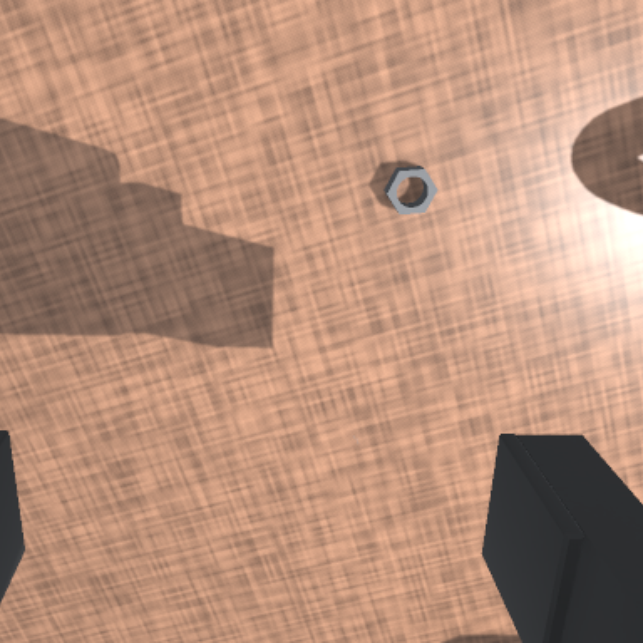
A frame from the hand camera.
How far forward until the jaws are level with the nut at (424, 196)?
0.061 metres
If I'm the end effector, what's the offset to the spot at pixel (504, 141) from my fingertips?
0.055 metres to the right / 0.048 metres up / 0.064 metres forward
Compared with the jaws, is the nut at (424, 196) on the left or the right?
Right
How far does the hand have to reach forward to get level with the spot at pixel (526, 71)?
0.064 metres
The distance from the gripper fingertips to the spot at pixel (506, 404) is what?
0.092 metres
In the hand cam, gripper up or down to aim squarely at the nut at (424, 196)?
Up
Do we move right or left to line up with the spot at pixel (526, 71)?
Right
